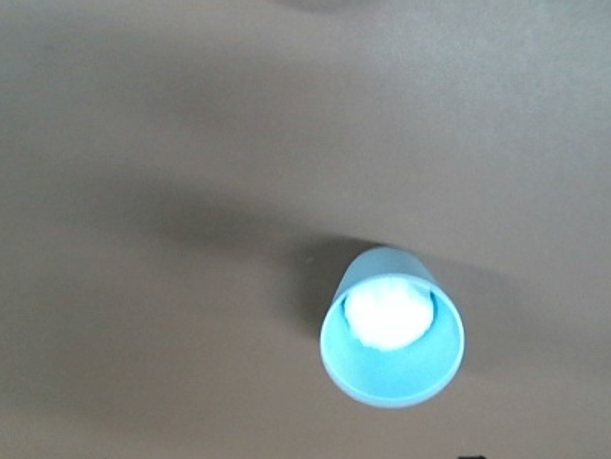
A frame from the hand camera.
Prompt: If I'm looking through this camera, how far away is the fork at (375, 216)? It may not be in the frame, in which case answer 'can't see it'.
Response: can't see it

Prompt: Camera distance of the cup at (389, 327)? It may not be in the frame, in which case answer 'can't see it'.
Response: 14.5 in

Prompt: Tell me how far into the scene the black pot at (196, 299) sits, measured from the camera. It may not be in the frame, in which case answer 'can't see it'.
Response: can't see it

